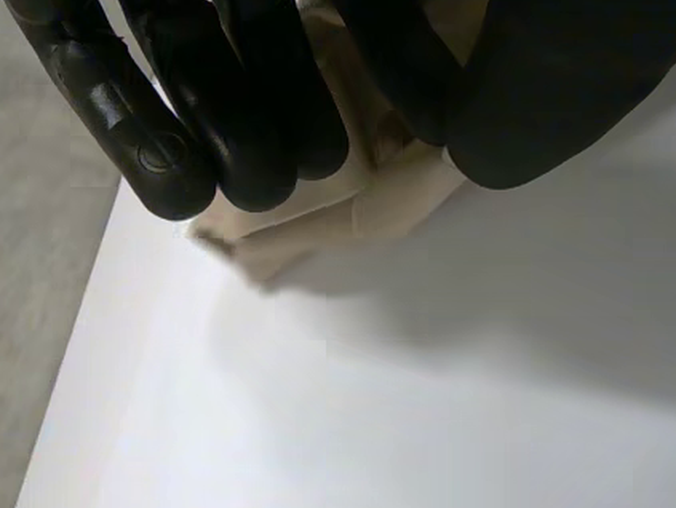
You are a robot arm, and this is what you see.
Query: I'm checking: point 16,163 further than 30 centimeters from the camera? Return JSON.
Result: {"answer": true}
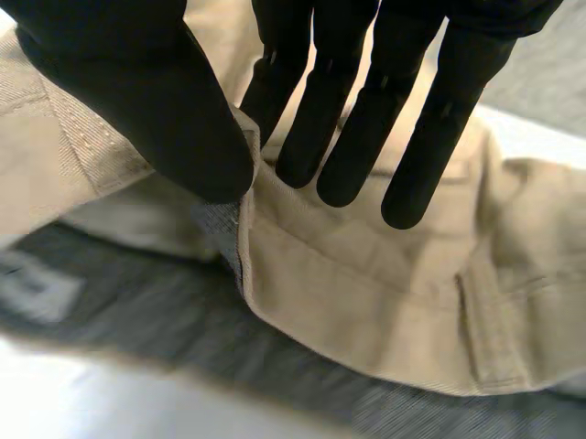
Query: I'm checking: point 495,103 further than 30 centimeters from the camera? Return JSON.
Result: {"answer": true}
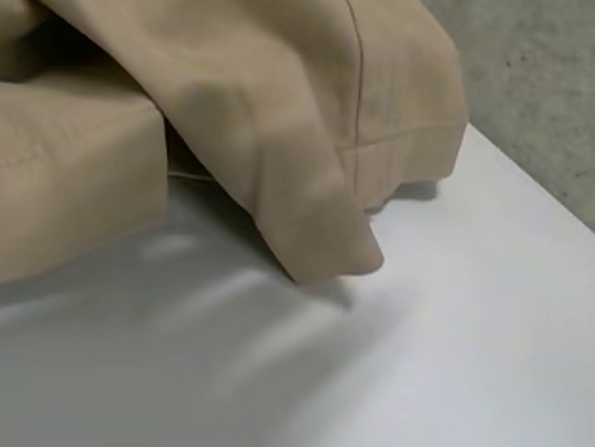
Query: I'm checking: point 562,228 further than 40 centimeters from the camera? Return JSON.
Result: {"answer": true}
